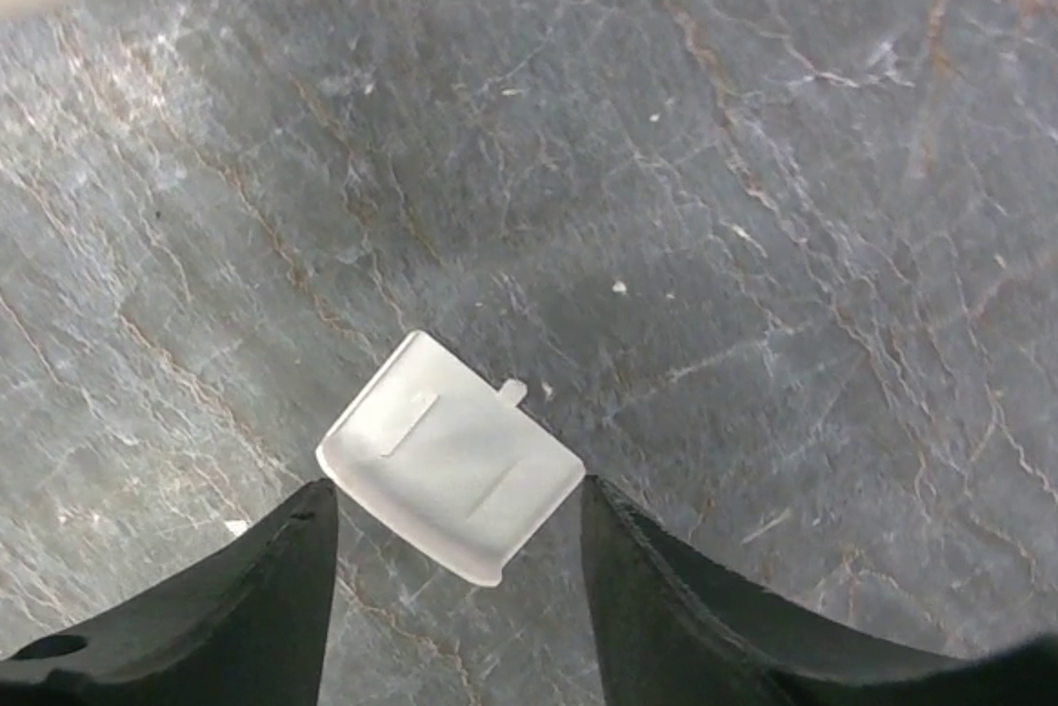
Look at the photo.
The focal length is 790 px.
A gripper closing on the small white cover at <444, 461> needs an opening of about 4.8 centimeters.
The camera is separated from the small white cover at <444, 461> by 16.8 centimeters.
